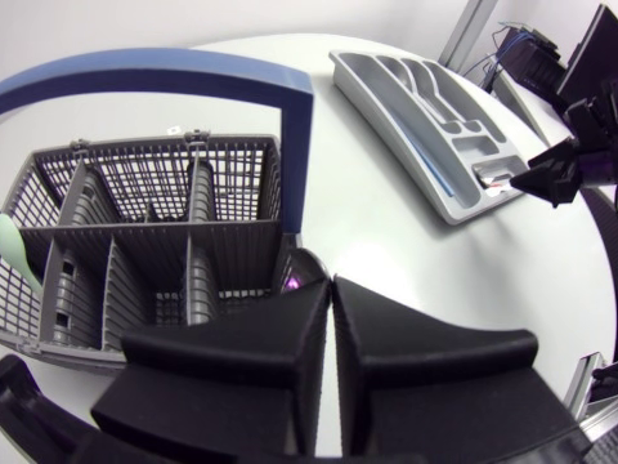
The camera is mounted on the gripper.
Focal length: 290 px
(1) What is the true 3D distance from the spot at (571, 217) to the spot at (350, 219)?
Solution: 524mm.
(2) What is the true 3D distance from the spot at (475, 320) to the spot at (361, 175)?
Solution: 227mm.
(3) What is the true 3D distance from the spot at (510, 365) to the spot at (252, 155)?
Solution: 205mm.
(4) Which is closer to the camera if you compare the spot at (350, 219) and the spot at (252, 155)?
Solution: The spot at (252, 155).
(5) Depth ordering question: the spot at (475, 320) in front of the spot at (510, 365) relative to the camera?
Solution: No.
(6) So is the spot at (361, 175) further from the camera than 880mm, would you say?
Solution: No.
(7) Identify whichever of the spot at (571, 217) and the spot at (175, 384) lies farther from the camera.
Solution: The spot at (571, 217).
